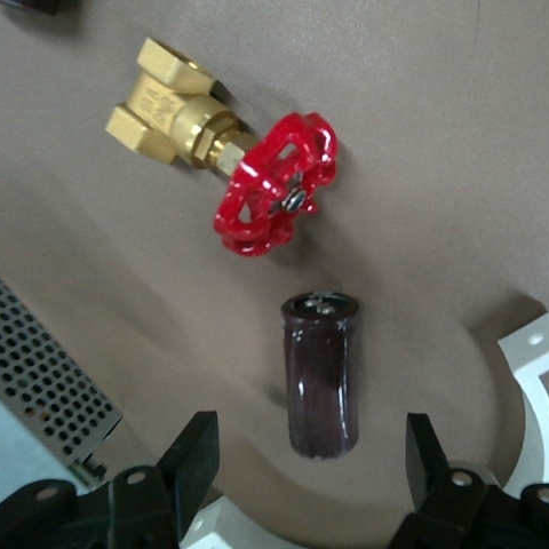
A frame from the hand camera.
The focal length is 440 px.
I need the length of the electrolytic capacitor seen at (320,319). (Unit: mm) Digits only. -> 66
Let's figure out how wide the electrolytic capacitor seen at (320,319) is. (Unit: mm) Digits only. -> 26
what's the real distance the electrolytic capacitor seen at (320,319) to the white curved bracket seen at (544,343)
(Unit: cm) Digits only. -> 8.4
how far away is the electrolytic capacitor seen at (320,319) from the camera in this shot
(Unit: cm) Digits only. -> 16.0
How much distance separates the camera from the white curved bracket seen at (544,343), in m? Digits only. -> 0.165
